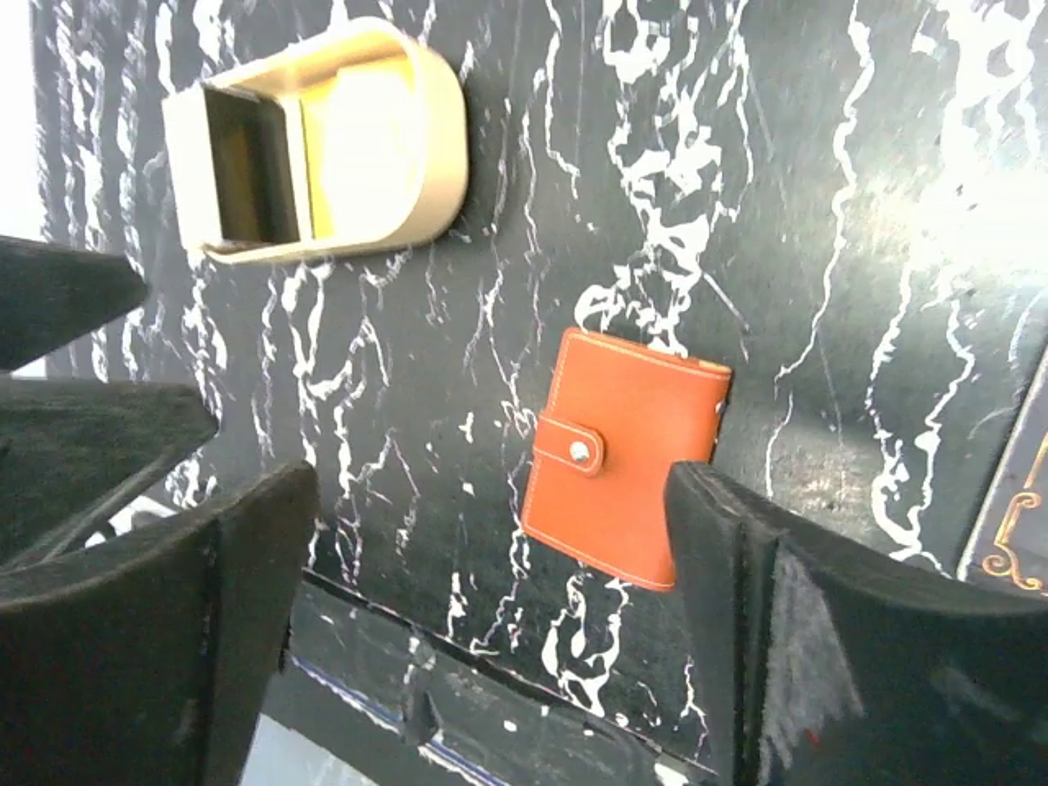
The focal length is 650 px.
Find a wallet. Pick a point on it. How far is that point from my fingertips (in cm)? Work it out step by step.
Where the fingertips would meet: pixel (490, 471), depth ≈ 14.9 cm
Wallet: pixel (631, 410), depth ≈ 28.1 cm
Ahead = object depth − fingertip depth = 28.1 − 14.9 = 13.2 cm
Right of the fingertips ≈ 5.4 cm
Down from the fingertips ≈ -1.2 cm
Total distance = √(ahead² + right² + down²) = √(13.2² + 5.4² + (-1.2)²) = 14.3 cm
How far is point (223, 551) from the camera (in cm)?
9.8
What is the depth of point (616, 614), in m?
0.318
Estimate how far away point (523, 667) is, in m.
0.352
